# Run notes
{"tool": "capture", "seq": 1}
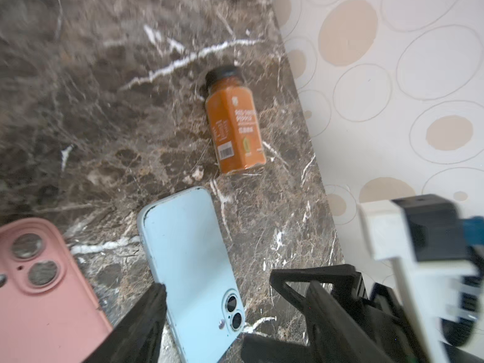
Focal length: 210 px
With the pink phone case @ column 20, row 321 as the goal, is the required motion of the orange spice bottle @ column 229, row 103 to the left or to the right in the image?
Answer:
Left.
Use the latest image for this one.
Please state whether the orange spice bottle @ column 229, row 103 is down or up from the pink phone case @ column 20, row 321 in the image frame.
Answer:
Up.
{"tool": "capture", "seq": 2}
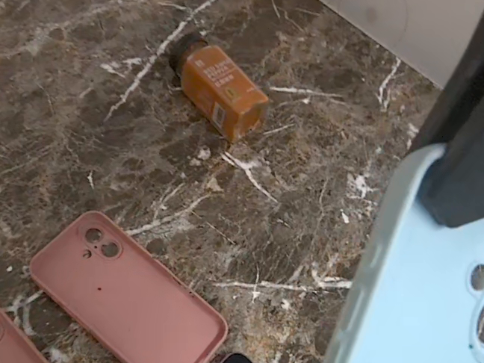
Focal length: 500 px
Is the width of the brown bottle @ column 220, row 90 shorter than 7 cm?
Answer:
Yes.
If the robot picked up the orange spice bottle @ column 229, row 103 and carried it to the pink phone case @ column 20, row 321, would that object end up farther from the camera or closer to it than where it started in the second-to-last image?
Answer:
Closer.
